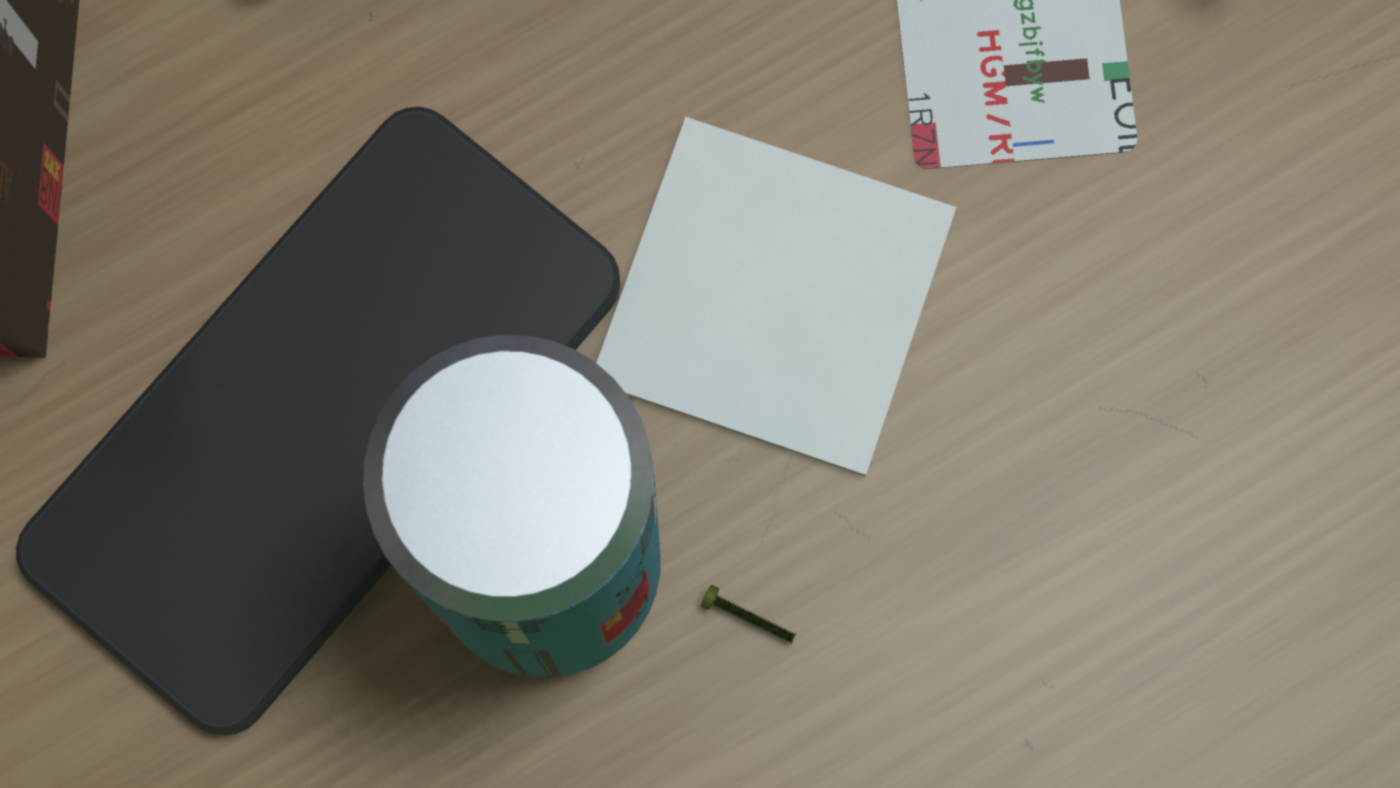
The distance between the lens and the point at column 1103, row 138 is 0.61 m.
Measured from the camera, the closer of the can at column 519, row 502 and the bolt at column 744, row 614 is the can.
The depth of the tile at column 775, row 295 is 0.60 m.
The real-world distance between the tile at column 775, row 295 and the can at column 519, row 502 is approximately 0.16 m.
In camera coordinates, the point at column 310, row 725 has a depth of 0.58 m.
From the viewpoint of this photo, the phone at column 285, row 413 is 0.59 m away.
